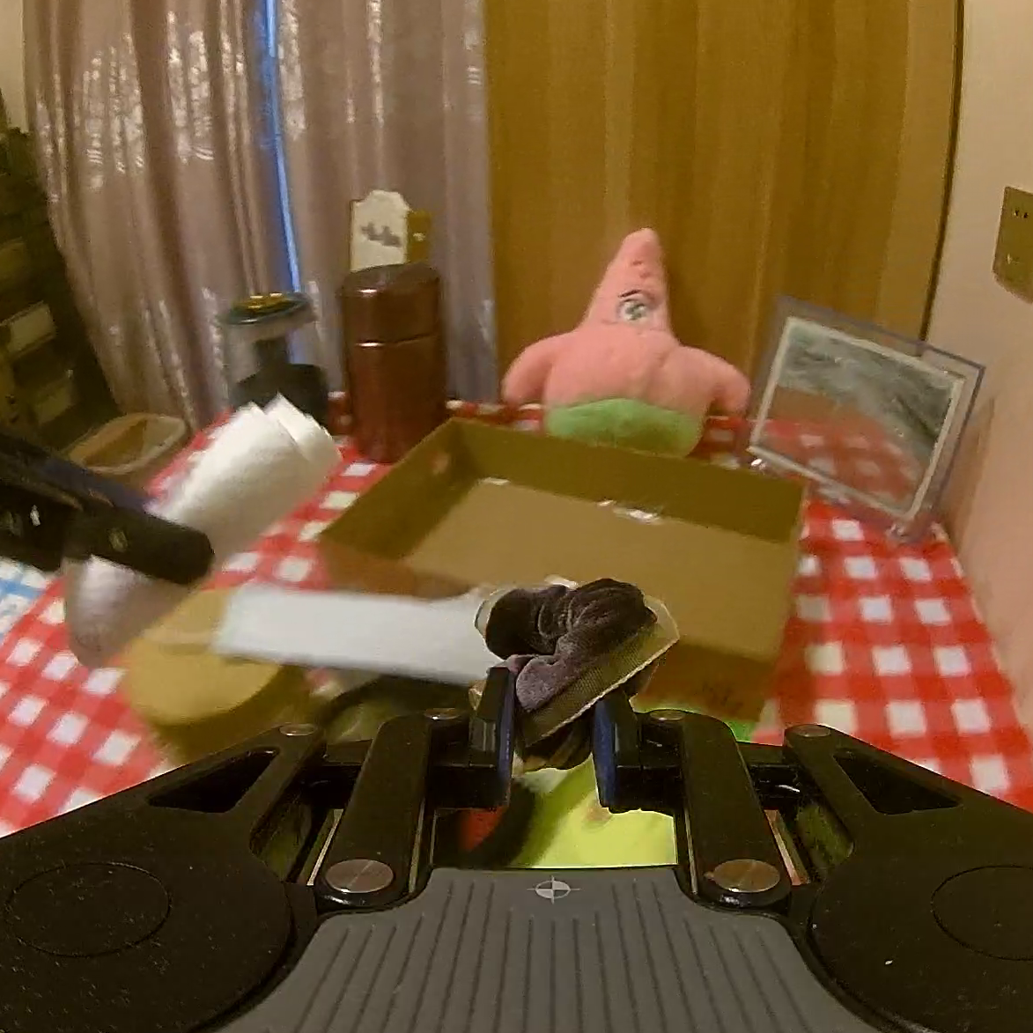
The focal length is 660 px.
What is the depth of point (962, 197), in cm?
52.3
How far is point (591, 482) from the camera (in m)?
0.60
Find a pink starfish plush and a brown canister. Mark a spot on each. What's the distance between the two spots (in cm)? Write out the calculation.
Pink starfish plush: pixel (619, 378), depth ~ 59.5 cm
Brown canister: pixel (394, 342), depth ~ 61.8 cm
Difference in the image plane ~ 22.2 cm
Depth difference = 61.8 - 59.5 = 2.3 cm
Total distance = sqrt(difference in the image plane**2 + depth difference**2) = sqrt(22.2**2 + 2.3**2) = 22.3 cm
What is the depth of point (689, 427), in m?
0.62
